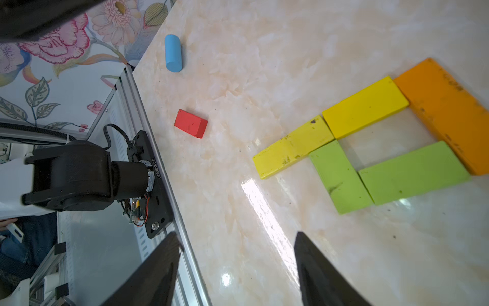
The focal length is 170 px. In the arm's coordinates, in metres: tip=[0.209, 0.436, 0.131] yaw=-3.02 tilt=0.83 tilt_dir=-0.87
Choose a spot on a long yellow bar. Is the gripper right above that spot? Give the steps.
Long yellow bar: pixel (313, 135)
Spot straight below the gripper: (293, 215)
Gap right in the image: about 0.030 m
Gap up in the image: about 0.079 m
Image right, in the arm's axes = (cos(yaw), sin(yaw)) = (cos(-3.02), sin(-3.02)) = (-0.993, -0.121)
Image up, in the arm's axes = (-sin(yaw), cos(yaw)) = (0.121, -0.993)
Move = gap right * image right + gap up * image up = 0.030 * (-0.993, -0.121) + 0.079 * (0.121, -0.993) = (-0.020, -0.082) m
New position = tip + move = (0.209, 0.436) + (-0.020, -0.082) = (0.189, 0.354) m
Length of the move = sqrt((-0.020)^2 + (-0.082)^2) = 0.084 m
Lined up (within 0.02 m)? 0.084 >= 0.02, so no
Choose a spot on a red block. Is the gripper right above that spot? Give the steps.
Red block: pixel (191, 123)
Spot straight below the gripper: (293, 215)
Gap right in the image: about -0.152 m
Gap up in the image: about 0.121 m
Image right, in the arm's axes = (cos(yaw), sin(yaw)) = (cos(-3.02), sin(-3.02)) = (-0.993, -0.121)
Image up, in the arm's axes = (-sin(yaw), cos(yaw)) = (0.121, -0.993)
Move = gap right * image right + gap up * image up = -0.152 * (-0.993, -0.121) + 0.121 * (0.121, -0.993) = (0.166, -0.102) m
New position = tip + move = (0.209, 0.436) + (0.166, -0.102) = (0.375, 0.334) m
Length of the move = sqrt(0.166^2 + (-0.102)^2) = 0.195 m
Lined up (within 0.02 m)? 0.195 >= 0.02, so no
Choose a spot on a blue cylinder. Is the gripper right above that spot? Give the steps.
Blue cylinder: pixel (172, 40)
Spot straight below the gripper: (293, 215)
Gap right in the image: about -0.200 m
Gap up in the image: about 0.276 m
Image right, in the arm's axes = (cos(yaw), sin(yaw)) = (cos(-3.02), sin(-3.02)) = (-0.993, -0.121)
Image up, in the arm's axes = (-sin(yaw), cos(yaw)) = (0.121, -0.993)
Move = gap right * image right + gap up * image up = -0.200 * (-0.993, -0.121) + 0.276 * (0.121, -0.993) = (0.232, -0.250) m
New position = tip + move = (0.209, 0.436) + (0.232, -0.250) = (0.441, 0.186) m
Length of the move = sqrt(0.232^2 + (-0.250)^2) = 0.341 m
Lined up (within 0.02 m)? 0.341 >= 0.02, so no
